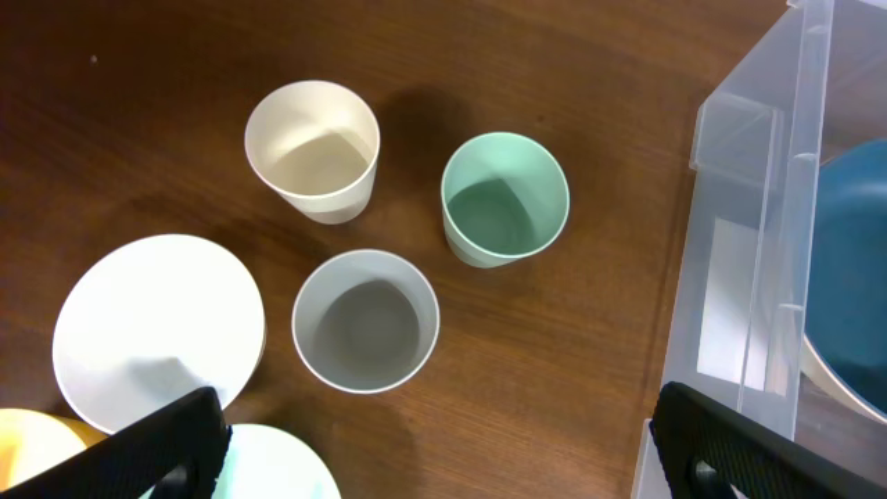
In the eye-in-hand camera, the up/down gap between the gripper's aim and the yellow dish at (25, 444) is 15.4 centimeters down.
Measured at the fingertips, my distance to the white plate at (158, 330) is 29.1 centimeters.
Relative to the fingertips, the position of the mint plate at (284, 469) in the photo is lower.
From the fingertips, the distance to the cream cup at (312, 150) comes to 26.9 centimeters.
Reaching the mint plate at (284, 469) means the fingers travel 10.5 centimeters to the left, 18.5 centimeters down and 12.9 centimeters forward.
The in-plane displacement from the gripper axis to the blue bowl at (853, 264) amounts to 33.0 centimeters to the right and 9.6 centimeters down.
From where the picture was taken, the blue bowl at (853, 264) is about 36.0 centimeters away.
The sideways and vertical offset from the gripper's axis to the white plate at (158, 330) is 19.8 centimeters to the left and 11.3 centimeters down.
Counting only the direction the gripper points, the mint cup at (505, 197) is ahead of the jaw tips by 25.3 centimeters.
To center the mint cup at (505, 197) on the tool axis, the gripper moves 4.5 centimeters to the right and 4.1 centimeters down.
